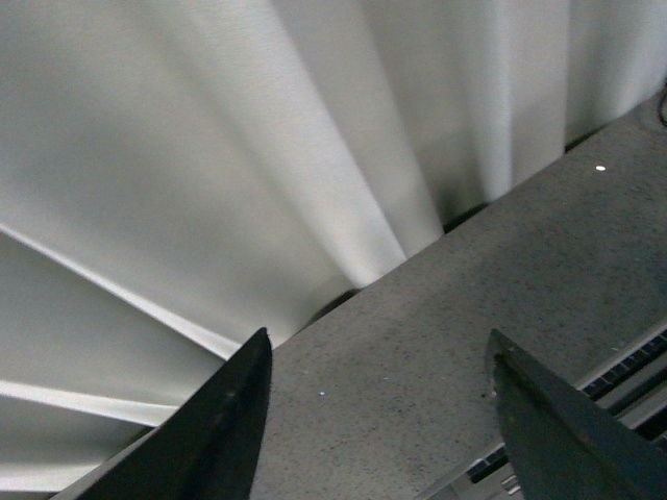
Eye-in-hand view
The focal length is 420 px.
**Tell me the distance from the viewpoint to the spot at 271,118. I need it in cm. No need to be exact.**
27

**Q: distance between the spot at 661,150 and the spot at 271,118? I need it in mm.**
402

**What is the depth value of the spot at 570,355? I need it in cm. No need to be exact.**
35

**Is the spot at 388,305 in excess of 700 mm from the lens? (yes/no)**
No

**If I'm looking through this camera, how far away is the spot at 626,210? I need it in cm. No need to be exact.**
40

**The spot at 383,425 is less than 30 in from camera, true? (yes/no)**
Yes

